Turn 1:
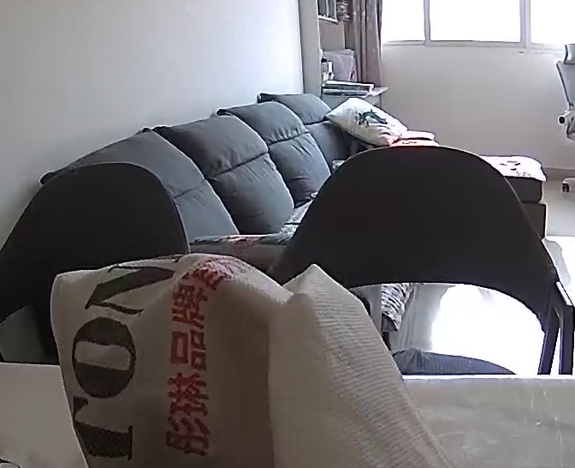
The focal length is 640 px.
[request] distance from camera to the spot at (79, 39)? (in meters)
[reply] 1.69 m
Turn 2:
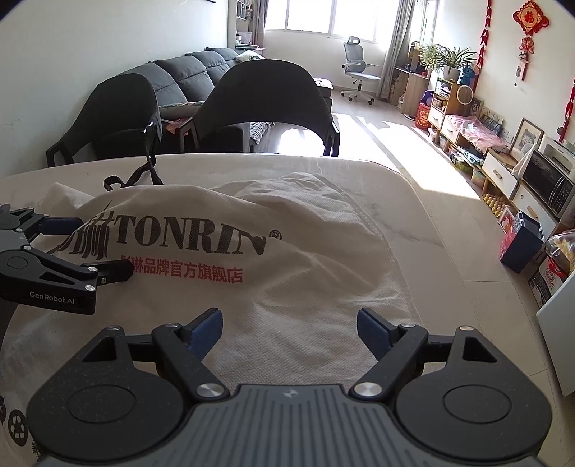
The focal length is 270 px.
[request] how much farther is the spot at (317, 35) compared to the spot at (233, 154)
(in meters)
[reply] 3.13 m
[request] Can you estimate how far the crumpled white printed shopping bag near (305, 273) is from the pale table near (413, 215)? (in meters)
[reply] 0.17 m
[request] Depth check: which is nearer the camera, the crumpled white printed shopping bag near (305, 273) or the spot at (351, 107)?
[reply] The crumpled white printed shopping bag near (305, 273)
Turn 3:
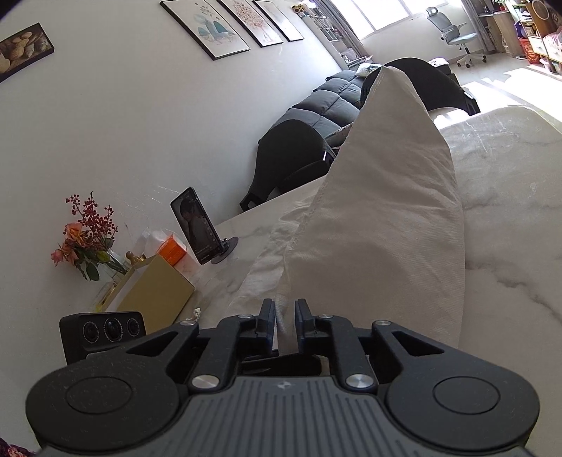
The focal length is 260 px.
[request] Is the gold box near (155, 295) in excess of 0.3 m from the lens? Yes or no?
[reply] Yes
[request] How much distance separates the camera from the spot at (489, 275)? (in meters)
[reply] 0.17 m
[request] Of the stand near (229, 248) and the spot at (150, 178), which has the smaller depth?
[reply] The stand near (229, 248)
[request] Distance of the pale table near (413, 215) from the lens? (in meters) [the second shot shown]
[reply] 0.30 m
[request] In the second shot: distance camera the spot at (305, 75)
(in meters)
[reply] 0.84 m
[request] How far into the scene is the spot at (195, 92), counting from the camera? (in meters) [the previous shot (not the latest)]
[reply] 1.64 m
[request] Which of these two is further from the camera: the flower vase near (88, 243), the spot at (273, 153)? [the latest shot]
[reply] The spot at (273, 153)
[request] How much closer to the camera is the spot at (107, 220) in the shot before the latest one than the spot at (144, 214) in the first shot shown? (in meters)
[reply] 1.07 m
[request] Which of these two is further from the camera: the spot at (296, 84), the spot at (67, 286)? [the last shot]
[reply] The spot at (296, 84)
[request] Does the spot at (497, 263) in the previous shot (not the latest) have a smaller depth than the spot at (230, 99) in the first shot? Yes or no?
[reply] Yes
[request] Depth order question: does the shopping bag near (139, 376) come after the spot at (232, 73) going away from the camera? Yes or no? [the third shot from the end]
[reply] No
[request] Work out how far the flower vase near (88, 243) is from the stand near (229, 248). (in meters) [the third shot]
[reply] 0.50 m
